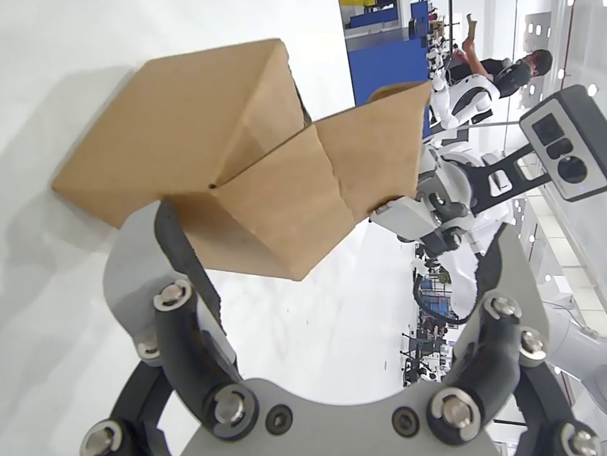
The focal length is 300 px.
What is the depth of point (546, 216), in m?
6.79
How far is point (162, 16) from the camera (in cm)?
16.6
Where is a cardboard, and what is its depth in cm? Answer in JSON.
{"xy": [213, 132], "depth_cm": 11.0}
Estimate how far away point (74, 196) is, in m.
0.12
